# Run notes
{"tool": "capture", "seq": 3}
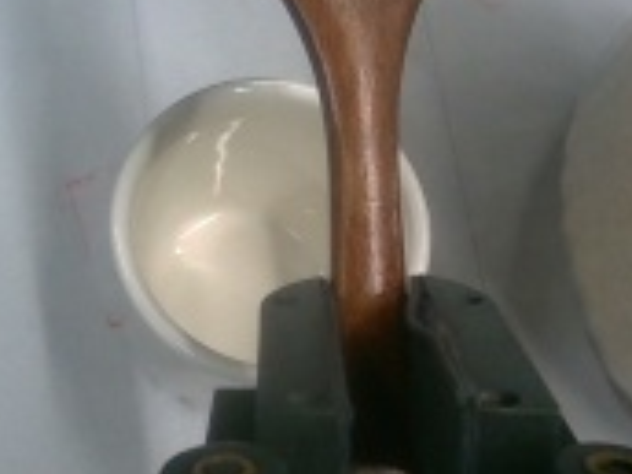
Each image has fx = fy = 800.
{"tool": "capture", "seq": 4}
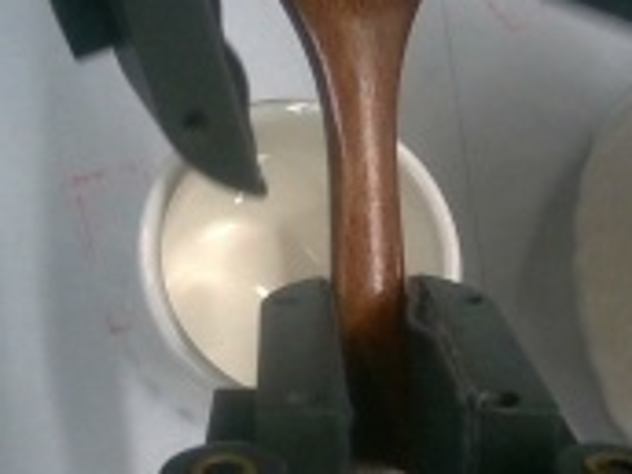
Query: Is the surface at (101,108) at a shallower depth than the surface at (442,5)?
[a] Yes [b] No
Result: a
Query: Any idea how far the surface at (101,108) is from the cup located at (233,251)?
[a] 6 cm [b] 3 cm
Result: a
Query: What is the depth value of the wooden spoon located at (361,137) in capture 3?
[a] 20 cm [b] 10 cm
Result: b
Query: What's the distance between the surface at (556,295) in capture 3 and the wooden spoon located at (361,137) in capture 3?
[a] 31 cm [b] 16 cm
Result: b
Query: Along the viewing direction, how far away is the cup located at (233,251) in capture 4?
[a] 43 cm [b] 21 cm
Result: b
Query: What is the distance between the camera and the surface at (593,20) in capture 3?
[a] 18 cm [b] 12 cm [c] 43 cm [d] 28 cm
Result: d
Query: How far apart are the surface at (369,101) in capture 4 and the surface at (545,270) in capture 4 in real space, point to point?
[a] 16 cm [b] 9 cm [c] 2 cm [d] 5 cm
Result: a
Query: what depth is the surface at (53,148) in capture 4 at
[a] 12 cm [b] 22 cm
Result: b
